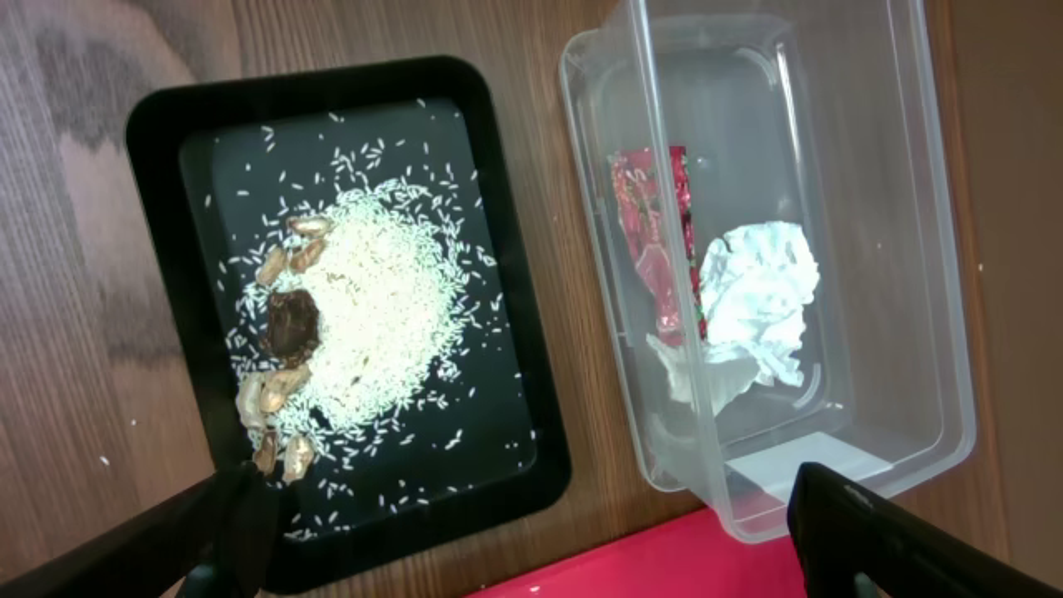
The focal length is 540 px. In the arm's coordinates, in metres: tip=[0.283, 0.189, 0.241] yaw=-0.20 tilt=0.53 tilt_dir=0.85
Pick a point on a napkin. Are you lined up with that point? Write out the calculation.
Napkin: at (756, 299)
Going straight down, the gripper lands at: (419, 352)
Offset right in the image ≈ 0.218 m
Offset up in the image ≈ 0.035 m
Image right, in the arm's axes = (cos(yaw), sin(yaw)) = (cos(-0.20), sin(-0.20)) = (0.980, -0.199)
Image up, in the arm's axes = (-sin(yaw), cos(yaw)) = (0.199, 0.980)
Move = offset right × image right + offset up × image up = 0.218 × (0.980, -0.199) + 0.035 × (0.199, 0.980) = (0.221, -0.009) m
Target = tip + move = (0.283, 0.189) + (0.221, -0.009) = (0.504, 0.180) m
Distance to move = √(0.221² + (-0.009)²) = 0.221 m
Lined up (within 0.02 m)? 0.221 ≥ 0.02, so no
